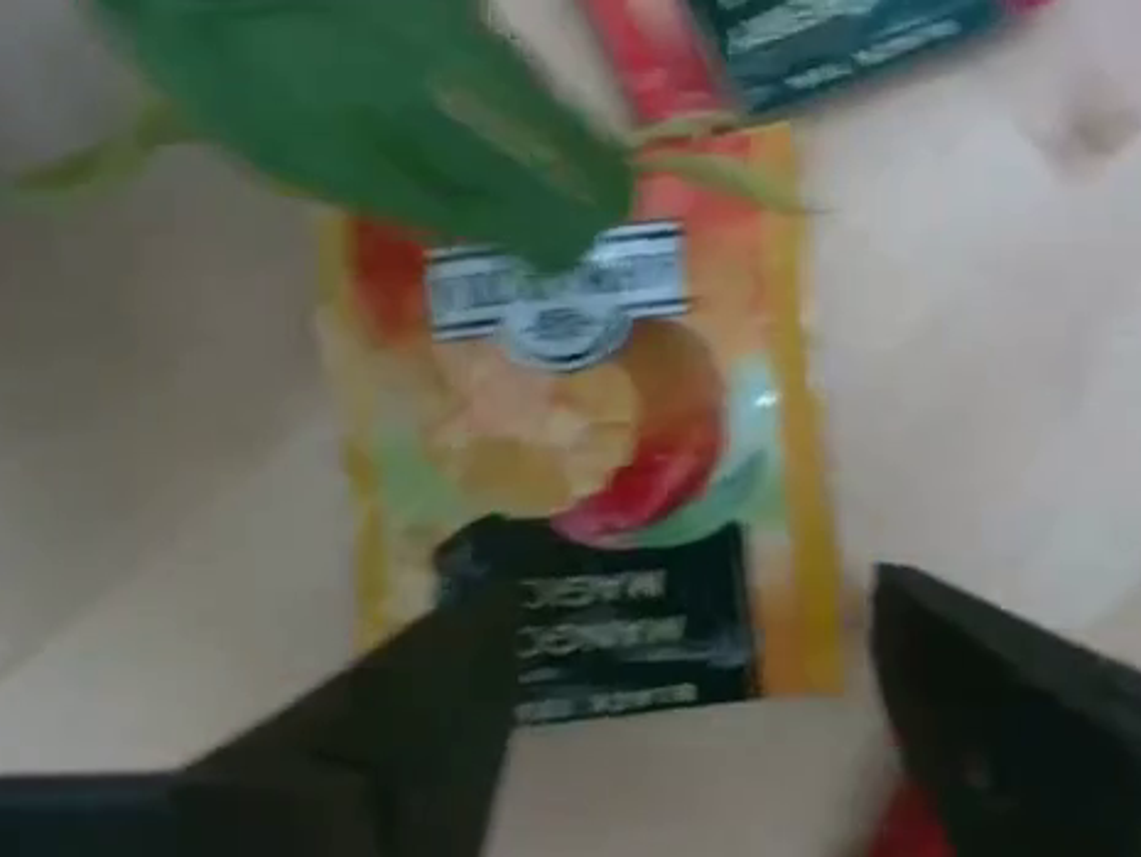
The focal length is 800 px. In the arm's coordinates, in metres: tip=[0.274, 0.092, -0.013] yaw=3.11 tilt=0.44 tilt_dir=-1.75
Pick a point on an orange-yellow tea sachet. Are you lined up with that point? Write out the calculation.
Orange-yellow tea sachet: pixel (570, 467)
Spot straight below the gripper: (688, 589)
Offset right in the image ~ -0.017 m
Offset up in the image ~ 0.016 m
Image right, in the arm's axes = (cos(yaw), sin(yaw)) = (cos(3.11), sin(3.11)) = (-1.000, 0.032)
Image up, in the arm's axes = (-sin(yaw), cos(yaw)) = (-0.032, -1.000)
Move = offset right * image right + offset up * image up = -0.017 * (-1.000, 0.032) + 0.016 * (-0.032, -1.000) = (0.016, -0.017) m
Goal = tip + move = (0.274, 0.092) + (0.016, -0.017) = (0.290, 0.075) m
Distance to move = sqrt(0.016**2 + (-0.017)**2) = 0.023 m
Lined up (within 0.02 m)? 0.023 >= 0.02, so no
